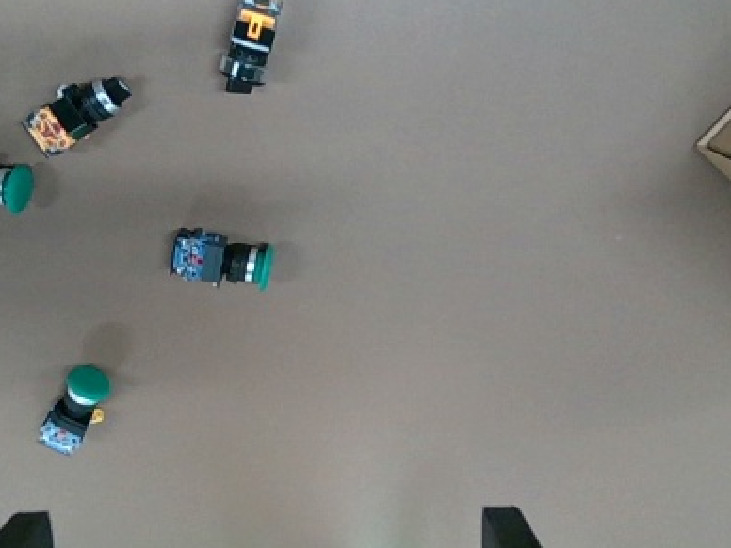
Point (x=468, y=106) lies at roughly 22.4in from the camera.
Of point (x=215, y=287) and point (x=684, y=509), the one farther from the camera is point (x=684, y=509).
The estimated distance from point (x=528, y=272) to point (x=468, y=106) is 6.1in.
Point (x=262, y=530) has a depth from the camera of 28.4in.
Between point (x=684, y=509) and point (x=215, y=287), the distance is 20.5in.
